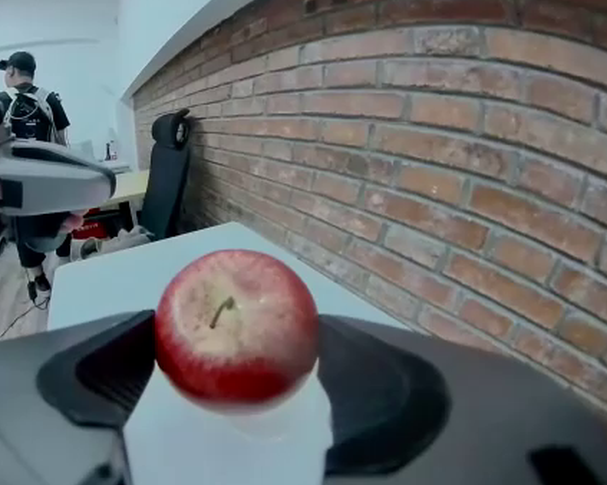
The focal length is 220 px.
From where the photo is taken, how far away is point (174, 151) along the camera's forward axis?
728 mm

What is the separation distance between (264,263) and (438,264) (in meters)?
0.397

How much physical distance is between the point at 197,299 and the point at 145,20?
4.678ft

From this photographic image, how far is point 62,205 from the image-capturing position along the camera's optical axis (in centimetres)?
8.3

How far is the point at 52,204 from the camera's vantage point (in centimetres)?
7.7

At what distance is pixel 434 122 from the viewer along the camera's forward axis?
31.9 centimetres

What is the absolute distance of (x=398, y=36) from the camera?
285 millimetres

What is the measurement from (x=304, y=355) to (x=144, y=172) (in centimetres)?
175.0

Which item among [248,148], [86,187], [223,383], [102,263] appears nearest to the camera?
[223,383]

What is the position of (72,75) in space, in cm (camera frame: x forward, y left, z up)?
(89.5, 209.9, 159.2)

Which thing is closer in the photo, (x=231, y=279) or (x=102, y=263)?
(x=231, y=279)

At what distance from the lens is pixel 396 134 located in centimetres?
36.3

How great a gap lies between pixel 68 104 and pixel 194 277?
2.663m

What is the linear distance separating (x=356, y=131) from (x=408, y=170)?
0.125 metres

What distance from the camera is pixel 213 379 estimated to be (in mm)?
64

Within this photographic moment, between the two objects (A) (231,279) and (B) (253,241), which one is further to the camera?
(B) (253,241)

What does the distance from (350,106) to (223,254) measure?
1.407 ft

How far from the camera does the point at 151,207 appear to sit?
868 millimetres

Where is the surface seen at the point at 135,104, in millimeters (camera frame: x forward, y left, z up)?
(1405, 1569, 1354)

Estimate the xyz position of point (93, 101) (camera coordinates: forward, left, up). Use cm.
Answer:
(118.5, 199.5, 139.4)

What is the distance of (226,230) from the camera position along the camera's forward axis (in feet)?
2.279

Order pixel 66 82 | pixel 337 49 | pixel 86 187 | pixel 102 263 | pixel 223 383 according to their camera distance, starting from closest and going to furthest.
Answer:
pixel 223 383 → pixel 86 187 → pixel 337 49 → pixel 102 263 → pixel 66 82

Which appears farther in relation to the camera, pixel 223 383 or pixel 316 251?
pixel 316 251
